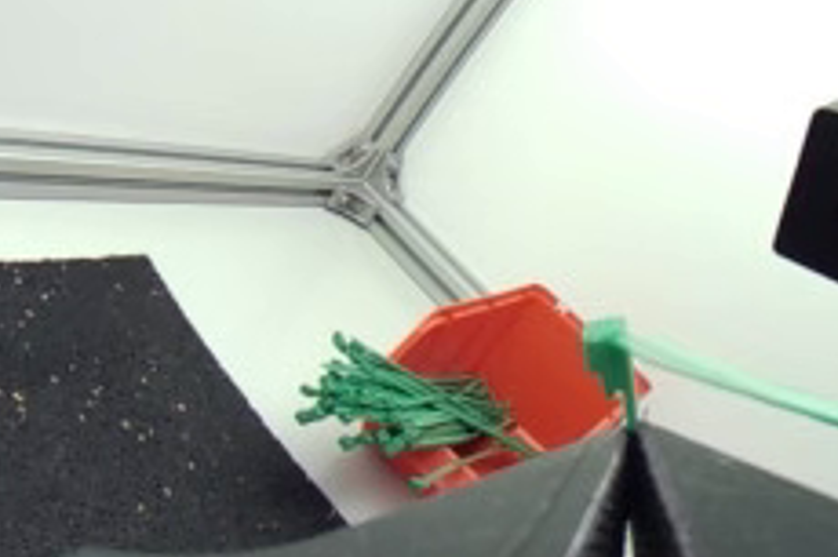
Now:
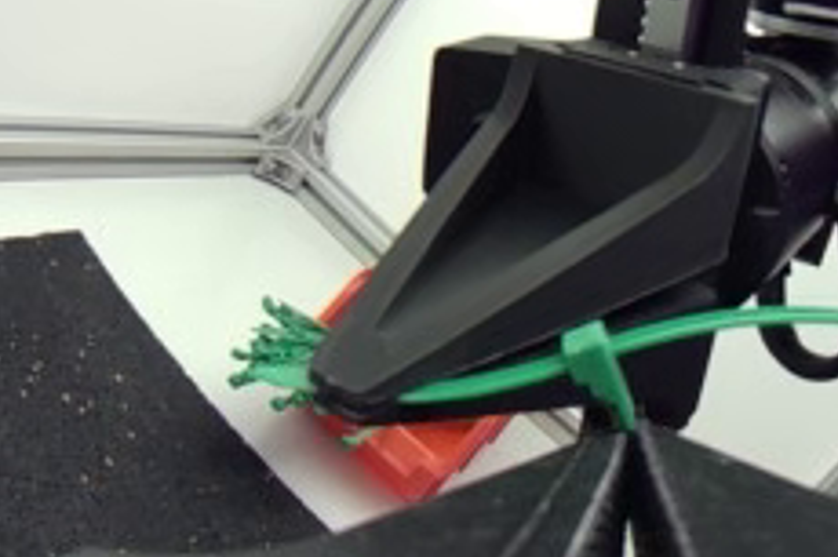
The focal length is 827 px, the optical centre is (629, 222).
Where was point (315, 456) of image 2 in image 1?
[380, 497]
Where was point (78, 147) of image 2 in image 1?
[147, 170]
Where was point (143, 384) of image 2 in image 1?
[206, 414]
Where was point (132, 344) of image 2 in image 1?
[197, 372]
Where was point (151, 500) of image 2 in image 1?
[208, 533]
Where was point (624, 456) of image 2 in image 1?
on the gripper
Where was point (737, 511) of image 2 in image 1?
on the gripper
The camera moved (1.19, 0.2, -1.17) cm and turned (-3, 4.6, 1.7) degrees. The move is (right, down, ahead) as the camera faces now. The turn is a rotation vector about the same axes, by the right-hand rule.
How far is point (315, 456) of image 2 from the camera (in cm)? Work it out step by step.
In image 1: (380, 497)
Lens distortion: too large to triangulate
Estimated depth ≈ 55.1 cm
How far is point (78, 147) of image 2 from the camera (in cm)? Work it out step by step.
In image 1: (147, 170)
Lens distortion: too large to triangulate
Estimated depth ≈ 58.9 cm
